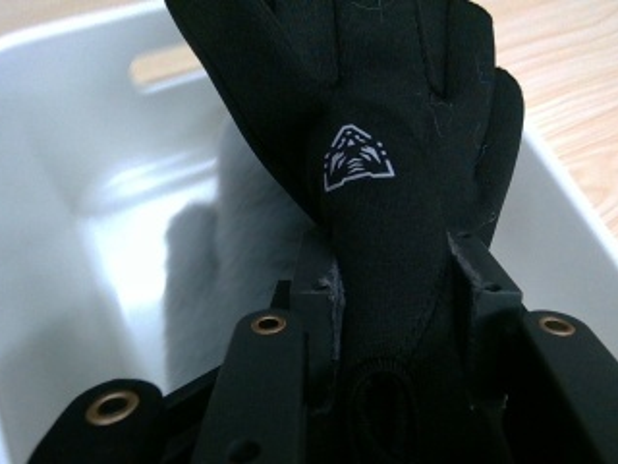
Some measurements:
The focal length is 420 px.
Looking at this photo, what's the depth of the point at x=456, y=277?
Maybe 8.3 centimetres.
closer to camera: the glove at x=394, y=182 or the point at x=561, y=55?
The glove at x=394, y=182 is nearer the lens.
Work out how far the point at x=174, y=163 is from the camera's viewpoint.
Approximately 25.8 centimetres.
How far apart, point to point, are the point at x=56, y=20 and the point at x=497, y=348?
My estimate is 33.4 centimetres.
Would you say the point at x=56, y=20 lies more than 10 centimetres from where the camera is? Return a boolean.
true
